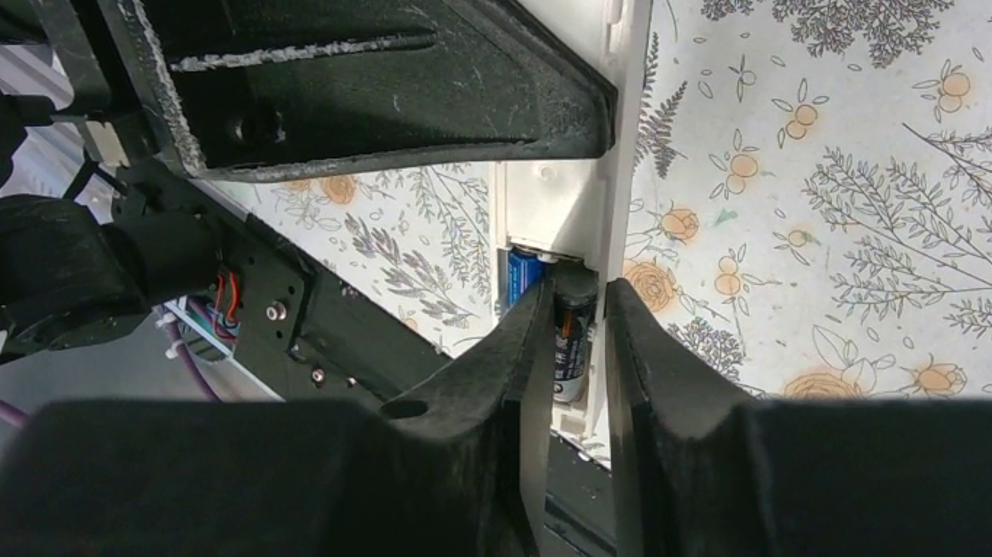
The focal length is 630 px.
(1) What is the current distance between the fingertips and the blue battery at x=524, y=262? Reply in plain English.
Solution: 0.6 in, roughly.
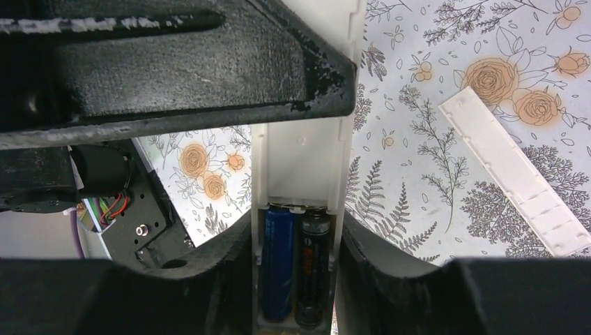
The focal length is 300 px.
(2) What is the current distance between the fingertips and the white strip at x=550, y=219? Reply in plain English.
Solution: 8.4 in, roughly.
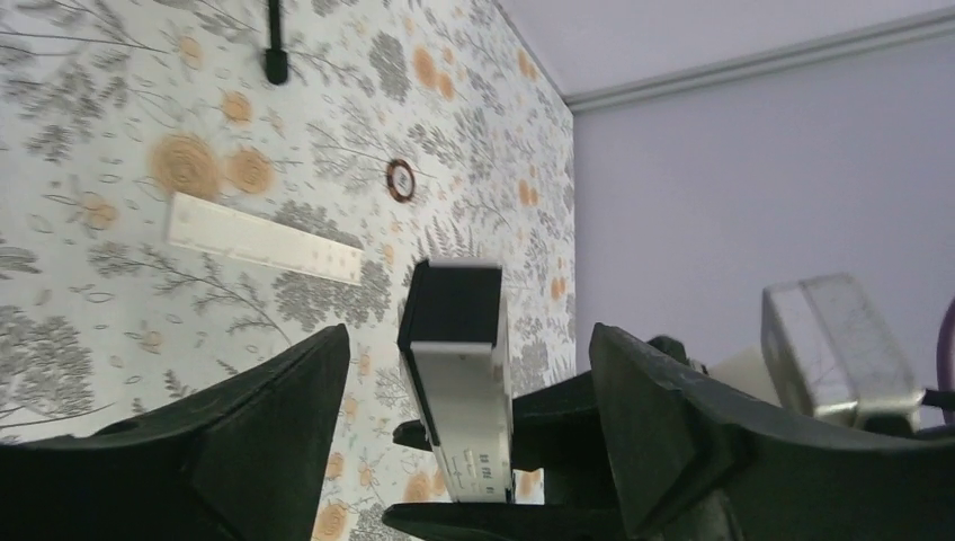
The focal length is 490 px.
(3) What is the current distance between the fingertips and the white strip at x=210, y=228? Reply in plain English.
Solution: 8.0 in, roughly.
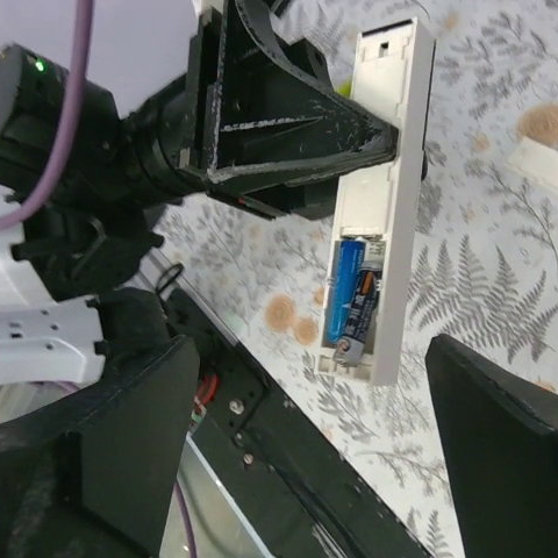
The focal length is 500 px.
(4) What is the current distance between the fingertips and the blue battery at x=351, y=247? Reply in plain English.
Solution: 2.7 in, roughly.
